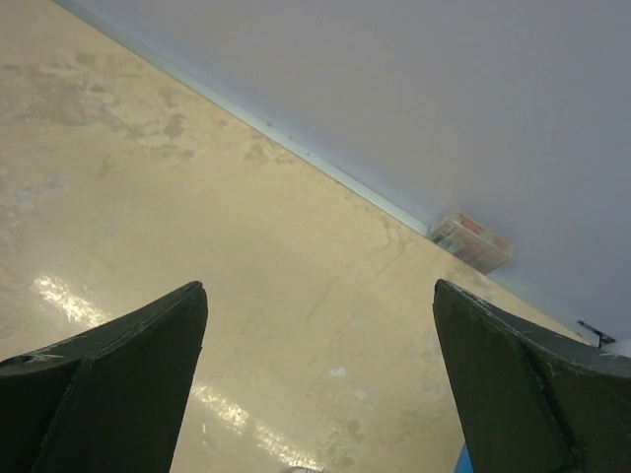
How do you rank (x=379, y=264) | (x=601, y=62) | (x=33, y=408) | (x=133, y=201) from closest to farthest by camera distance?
1. (x=33, y=408)
2. (x=601, y=62)
3. (x=133, y=201)
4. (x=379, y=264)

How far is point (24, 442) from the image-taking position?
0.200ft

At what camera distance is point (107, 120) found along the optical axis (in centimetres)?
54.3

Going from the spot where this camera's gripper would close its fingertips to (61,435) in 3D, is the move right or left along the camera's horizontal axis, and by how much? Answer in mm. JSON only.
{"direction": "left", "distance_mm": 44}

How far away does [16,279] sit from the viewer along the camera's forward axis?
0.421 meters

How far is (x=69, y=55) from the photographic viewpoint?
1.893 feet

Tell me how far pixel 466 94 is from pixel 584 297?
14.54 inches

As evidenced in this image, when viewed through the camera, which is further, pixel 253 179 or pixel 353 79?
pixel 253 179

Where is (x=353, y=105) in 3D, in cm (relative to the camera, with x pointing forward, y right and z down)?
(54.0, 4.2, -19.0)

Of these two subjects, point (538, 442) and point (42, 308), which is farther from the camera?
point (42, 308)

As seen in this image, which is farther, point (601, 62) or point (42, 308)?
point (42, 308)

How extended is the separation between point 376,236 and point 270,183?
0.172 m

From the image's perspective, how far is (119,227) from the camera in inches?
18.83

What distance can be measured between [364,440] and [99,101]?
1.901 feet

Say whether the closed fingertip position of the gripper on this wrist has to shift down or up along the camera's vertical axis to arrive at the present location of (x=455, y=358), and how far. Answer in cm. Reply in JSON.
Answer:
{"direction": "down", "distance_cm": 2.0}

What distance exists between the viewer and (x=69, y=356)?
7.6cm

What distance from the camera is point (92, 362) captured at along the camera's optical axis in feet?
0.245

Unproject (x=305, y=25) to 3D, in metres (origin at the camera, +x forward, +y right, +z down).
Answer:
(0.488, -0.023, -0.276)

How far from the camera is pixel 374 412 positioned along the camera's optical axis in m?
0.457

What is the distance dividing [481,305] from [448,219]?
47.5 cm

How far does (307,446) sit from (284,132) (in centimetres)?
45.0

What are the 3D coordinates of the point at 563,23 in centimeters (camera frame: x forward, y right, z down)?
(36.4, 22.8, -20.8)

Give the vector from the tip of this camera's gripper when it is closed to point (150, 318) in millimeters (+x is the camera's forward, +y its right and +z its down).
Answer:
(-47, -45, 2)

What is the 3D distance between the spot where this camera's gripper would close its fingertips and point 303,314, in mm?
348

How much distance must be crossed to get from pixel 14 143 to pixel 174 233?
236 millimetres

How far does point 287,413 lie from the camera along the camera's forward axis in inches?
17.02

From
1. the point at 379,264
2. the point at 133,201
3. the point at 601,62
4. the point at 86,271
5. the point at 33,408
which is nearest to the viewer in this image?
the point at 33,408
